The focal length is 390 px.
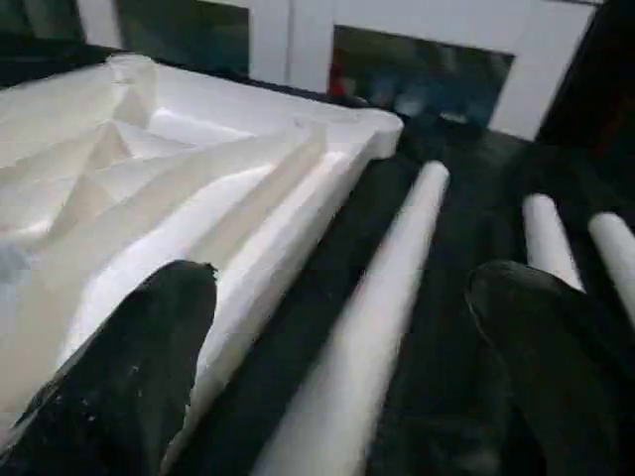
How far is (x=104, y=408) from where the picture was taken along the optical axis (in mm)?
57

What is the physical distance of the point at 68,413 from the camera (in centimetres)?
5.4

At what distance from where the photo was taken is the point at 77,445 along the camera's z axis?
5.2 centimetres

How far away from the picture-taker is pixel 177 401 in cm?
7.5

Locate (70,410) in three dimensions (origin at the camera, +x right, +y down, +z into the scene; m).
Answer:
(-0.035, 0.024, 0.054)

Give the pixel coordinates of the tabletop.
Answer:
[288,238]

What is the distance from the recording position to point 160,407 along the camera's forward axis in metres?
0.07

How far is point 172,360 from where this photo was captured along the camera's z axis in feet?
0.24

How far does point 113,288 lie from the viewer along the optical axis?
0.782ft

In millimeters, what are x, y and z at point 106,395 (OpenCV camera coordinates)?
(-32, 23, 58)

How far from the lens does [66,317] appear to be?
21.8 centimetres
